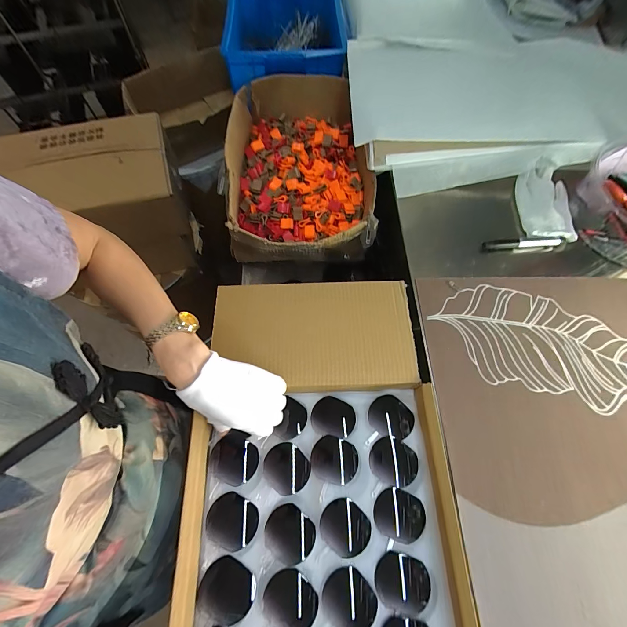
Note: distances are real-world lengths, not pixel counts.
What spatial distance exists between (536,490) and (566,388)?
0.466 feet

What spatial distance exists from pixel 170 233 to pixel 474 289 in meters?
0.74

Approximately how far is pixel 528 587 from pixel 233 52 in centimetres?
114.6

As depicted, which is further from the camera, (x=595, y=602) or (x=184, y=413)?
(x=184, y=413)

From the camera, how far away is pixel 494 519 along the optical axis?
34.5 centimetres

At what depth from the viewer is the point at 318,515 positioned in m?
0.39

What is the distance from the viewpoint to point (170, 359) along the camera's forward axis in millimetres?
336

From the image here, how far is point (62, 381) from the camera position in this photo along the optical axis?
0.20m

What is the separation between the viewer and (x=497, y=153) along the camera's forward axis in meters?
0.54

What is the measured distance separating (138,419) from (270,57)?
34.39 inches

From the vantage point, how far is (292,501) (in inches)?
15.51

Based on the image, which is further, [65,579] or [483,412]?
[483,412]

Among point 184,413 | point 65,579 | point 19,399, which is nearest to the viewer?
point 19,399

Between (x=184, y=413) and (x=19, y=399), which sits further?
(x=184, y=413)

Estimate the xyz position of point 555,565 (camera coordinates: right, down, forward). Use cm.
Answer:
(26.6, 27.7, 32.9)

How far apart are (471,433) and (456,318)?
0.522 ft

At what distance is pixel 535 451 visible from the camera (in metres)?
0.38

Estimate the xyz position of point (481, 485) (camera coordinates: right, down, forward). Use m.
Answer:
(0.202, 0.208, 0.361)

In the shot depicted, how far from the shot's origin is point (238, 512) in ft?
1.45

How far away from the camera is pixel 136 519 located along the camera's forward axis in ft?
1.06

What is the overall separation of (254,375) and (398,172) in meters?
0.43

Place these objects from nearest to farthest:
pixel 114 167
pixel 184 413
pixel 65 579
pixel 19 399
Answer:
pixel 19 399, pixel 65 579, pixel 184 413, pixel 114 167

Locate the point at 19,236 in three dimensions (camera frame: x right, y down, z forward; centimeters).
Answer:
(-21.3, -5.6, 21.7)
